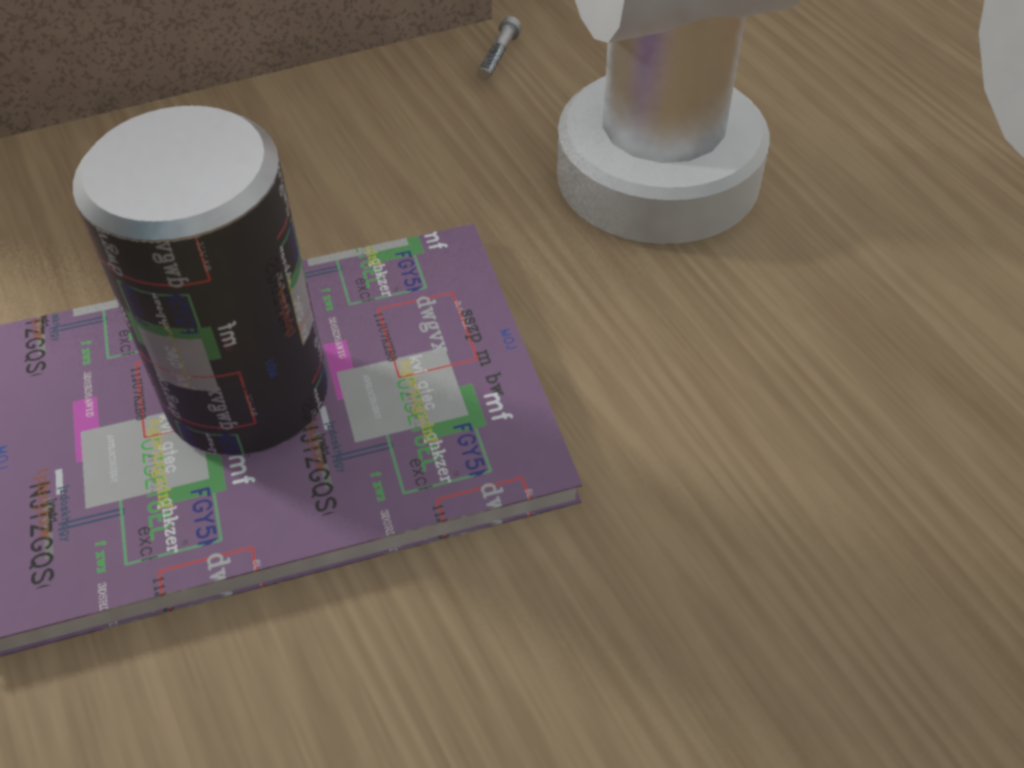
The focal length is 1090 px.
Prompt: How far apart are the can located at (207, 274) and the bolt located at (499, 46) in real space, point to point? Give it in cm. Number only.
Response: 31.5

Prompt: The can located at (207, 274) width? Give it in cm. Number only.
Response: 6.4

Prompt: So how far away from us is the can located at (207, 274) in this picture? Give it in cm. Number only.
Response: 34.8

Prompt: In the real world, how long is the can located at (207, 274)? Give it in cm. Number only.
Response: 13.1

